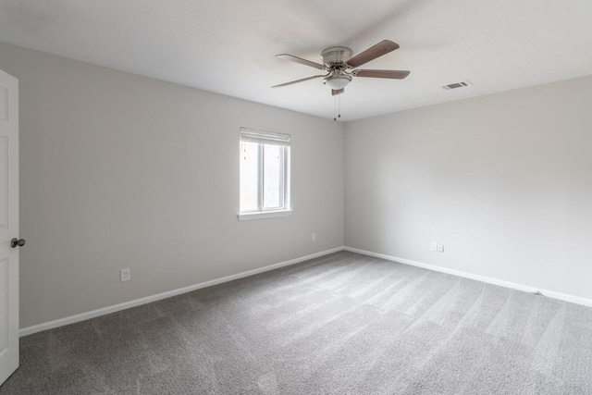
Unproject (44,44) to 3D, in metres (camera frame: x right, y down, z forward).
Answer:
(-2.01, -1.22, 2.25)

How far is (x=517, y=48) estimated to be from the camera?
2.31 m

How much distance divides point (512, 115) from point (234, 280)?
3.97 m

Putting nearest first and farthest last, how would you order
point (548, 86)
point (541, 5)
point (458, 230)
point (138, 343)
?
point (541, 5), point (138, 343), point (548, 86), point (458, 230)

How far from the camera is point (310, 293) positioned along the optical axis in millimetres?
3238

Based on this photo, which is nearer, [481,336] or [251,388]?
[251,388]

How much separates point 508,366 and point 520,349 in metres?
0.32

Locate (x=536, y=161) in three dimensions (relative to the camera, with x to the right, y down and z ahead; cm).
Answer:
(276, -41, 323)

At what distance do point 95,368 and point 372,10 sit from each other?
3041 millimetres

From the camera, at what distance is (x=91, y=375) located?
1879 mm

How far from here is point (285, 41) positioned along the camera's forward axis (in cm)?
220

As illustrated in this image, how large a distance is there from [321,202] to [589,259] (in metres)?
3.30

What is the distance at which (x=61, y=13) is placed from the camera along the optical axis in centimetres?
185

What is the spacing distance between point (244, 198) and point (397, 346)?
2.56 m

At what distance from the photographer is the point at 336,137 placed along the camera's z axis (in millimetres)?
5031

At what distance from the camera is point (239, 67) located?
8.84ft

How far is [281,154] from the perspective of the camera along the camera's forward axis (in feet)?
14.2

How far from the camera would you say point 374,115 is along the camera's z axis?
4.60 m

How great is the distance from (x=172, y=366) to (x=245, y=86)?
277cm

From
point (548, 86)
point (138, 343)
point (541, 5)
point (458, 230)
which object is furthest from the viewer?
point (458, 230)

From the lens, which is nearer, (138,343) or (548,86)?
(138,343)

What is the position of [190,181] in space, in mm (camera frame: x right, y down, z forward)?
(-1231, -183, 3270)

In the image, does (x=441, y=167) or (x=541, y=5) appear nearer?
(x=541, y=5)
